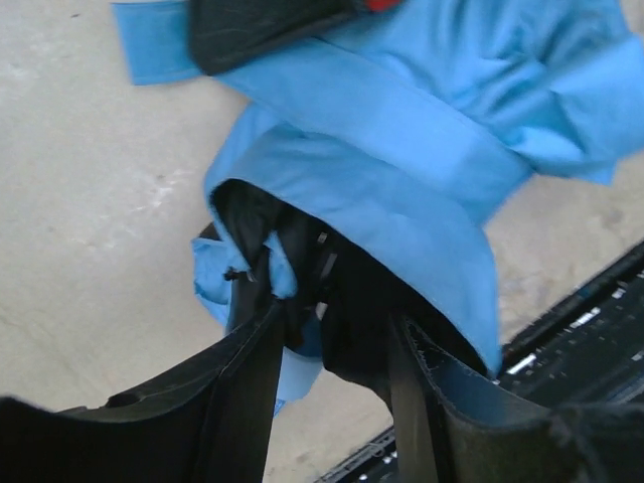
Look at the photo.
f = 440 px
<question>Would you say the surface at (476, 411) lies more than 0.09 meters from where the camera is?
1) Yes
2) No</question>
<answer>2</answer>
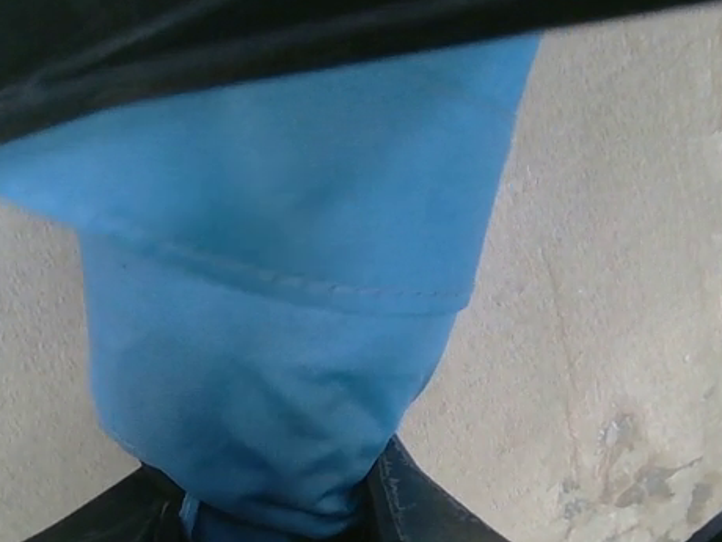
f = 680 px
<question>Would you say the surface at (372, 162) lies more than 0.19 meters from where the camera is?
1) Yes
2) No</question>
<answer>2</answer>
